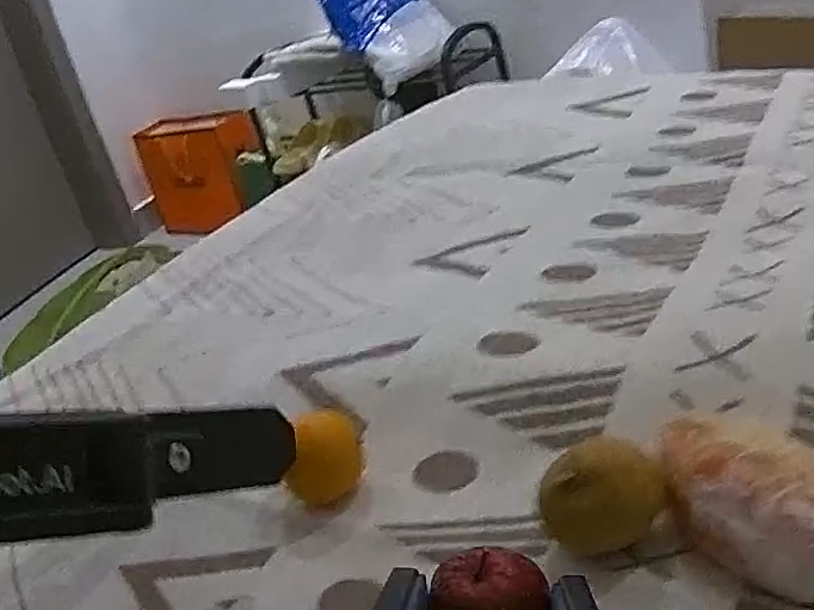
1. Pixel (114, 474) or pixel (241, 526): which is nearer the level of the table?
pixel (241, 526)
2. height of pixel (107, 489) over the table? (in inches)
2.9 inches
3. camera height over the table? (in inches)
5.8 inches
